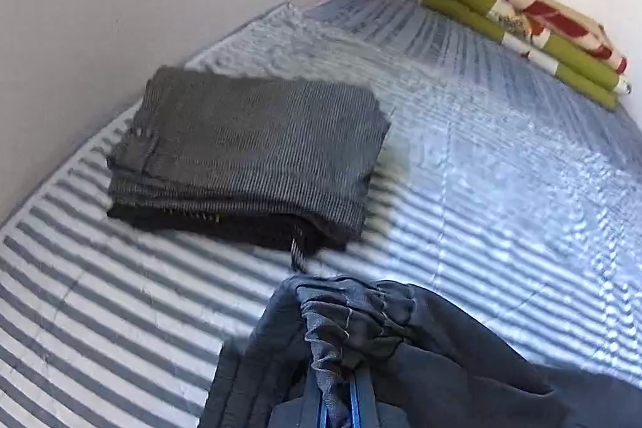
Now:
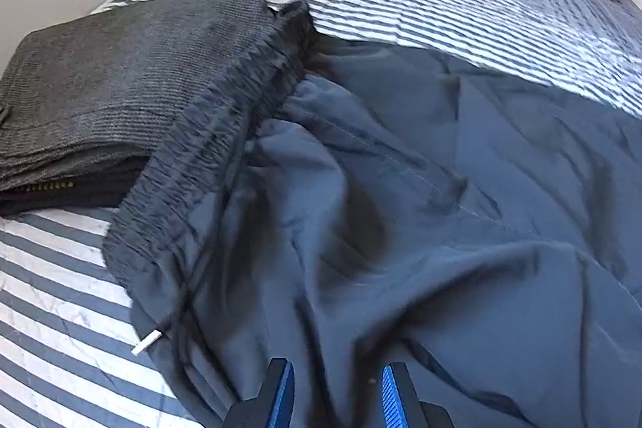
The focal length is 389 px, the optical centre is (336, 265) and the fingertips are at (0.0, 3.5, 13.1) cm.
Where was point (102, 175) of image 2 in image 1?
[253, 219]
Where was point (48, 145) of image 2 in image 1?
[211, 184]
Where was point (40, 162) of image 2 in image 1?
[200, 195]
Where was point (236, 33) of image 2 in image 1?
[357, 129]
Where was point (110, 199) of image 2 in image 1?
[260, 240]
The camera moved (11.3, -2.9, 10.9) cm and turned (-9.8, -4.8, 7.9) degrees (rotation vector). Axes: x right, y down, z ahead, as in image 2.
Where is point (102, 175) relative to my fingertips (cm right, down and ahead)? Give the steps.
In image 1: (253, 219)
Lens distortion: too large to triangulate
Depth ≈ 23.8 cm
Right of the camera ≈ -16.9 cm
Down from the camera ≈ -6.5 cm
From the fingertips = (right, down, depth) − fingertips = (-16.9, -6.5, 23.8) − (0.0, 3.5, 13.1) = (-16.9, -10.0, 10.7) cm
Would closing now pinch that exact spot? no
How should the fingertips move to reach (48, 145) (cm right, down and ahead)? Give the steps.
In image 1: (211, 184)
Lens distortion: too large to triangulate
Depth ≈ 21.3 cm
Right of the camera ≈ -20.8 cm
Down from the camera ≈ -8.6 cm
From the fingertips = (right, down, depth) − fingertips = (-20.8, -8.6, 21.3) − (0.0, 3.5, 13.1) = (-20.8, -12.1, 8.2) cm
Would closing now pinch that exact spot? no
